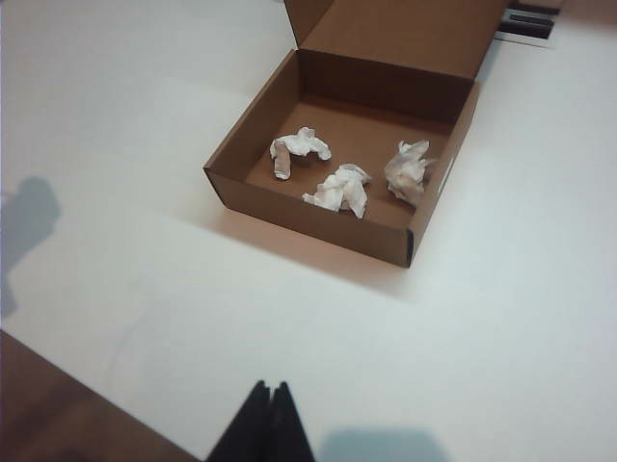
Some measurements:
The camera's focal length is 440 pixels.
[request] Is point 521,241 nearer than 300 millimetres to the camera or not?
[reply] no
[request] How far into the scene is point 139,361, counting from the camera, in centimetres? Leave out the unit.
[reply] 38.4
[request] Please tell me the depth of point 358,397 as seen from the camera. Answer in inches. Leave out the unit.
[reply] 13.3
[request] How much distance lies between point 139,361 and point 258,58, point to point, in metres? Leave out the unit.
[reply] 0.406
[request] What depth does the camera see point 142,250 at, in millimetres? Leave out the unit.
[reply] 448
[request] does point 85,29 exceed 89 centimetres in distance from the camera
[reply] no
